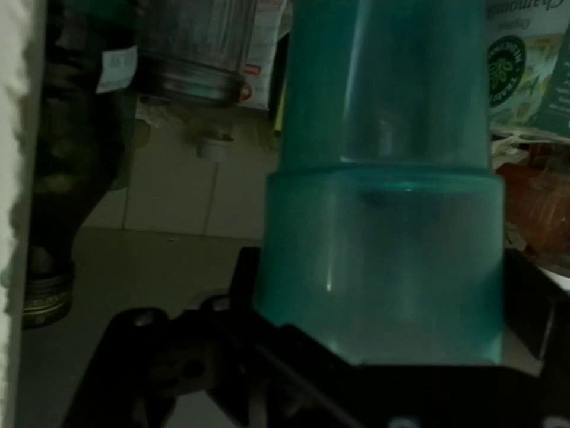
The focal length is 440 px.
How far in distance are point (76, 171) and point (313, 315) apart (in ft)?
0.341

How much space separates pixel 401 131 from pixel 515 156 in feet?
0.817

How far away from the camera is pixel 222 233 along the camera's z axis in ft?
1.537

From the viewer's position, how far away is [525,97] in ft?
0.765

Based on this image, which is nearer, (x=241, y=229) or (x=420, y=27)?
(x=420, y=27)

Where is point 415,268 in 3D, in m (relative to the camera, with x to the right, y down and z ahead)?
(0.038, 0.016, 0.127)

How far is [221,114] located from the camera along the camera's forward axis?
0.393 metres

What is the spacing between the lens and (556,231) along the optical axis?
0.284 metres

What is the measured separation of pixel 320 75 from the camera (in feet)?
0.450

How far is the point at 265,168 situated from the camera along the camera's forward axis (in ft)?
1.504

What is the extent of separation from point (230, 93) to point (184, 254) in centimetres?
22.3

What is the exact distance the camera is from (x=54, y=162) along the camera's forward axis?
0.517 feet

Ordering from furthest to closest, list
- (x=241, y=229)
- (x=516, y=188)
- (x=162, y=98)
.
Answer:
(x=241, y=229), (x=516, y=188), (x=162, y=98)

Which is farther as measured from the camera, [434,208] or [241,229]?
[241,229]

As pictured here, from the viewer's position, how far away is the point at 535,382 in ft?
0.255

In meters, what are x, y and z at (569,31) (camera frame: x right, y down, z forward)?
(0.141, -0.091, 0.214)

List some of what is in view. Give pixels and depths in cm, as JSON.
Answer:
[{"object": "dark bottle", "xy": [81, 137], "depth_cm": 16.1}, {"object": "teal cup", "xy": [384, 208], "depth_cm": 12.6}]

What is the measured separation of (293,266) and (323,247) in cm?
1.1
